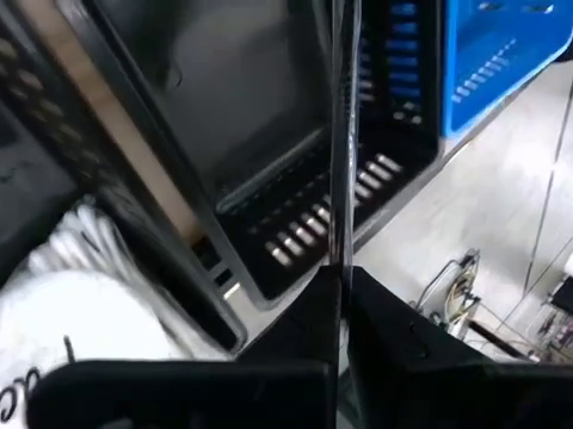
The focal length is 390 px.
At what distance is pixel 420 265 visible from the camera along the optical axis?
2.328 meters

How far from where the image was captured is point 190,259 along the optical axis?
4.63 inches

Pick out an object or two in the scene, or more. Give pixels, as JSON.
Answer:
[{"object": "thin black comb", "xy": [338, 131]}]

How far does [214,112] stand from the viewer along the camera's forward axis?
6.19 inches

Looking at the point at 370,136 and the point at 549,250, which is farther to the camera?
the point at 549,250

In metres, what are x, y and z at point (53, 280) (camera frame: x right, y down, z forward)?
(-0.073, 0.021, 0.124)

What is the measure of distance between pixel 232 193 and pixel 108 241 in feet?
0.195

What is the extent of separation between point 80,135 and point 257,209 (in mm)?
92

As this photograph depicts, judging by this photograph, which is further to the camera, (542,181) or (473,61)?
(542,181)

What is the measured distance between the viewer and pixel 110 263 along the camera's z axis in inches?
5.24

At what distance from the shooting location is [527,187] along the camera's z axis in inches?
111.21

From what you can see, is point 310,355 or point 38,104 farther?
point 38,104

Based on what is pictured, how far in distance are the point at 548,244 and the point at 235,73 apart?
466.0 centimetres

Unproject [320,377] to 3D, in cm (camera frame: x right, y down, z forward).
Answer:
(0.3, 1.4, 3.4)

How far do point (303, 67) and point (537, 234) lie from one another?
161.37 inches

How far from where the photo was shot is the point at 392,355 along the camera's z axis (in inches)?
2.38

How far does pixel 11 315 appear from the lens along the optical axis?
0.122m

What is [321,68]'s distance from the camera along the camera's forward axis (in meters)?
0.178
